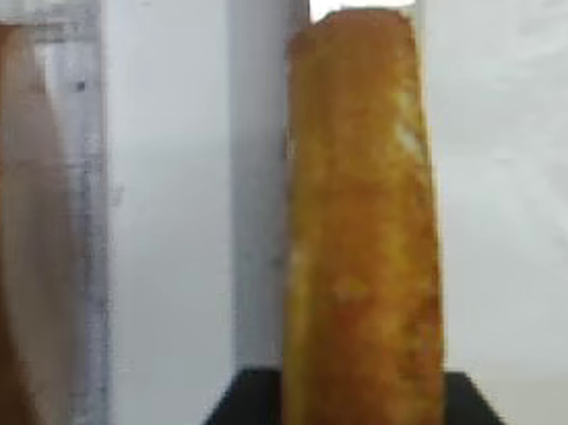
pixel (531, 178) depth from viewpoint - 29.2cm
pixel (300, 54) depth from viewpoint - 12.1cm
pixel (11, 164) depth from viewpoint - 19.1cm
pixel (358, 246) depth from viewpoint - 10.2cm
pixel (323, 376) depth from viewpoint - 9.8cm
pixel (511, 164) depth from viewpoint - 29.1cm
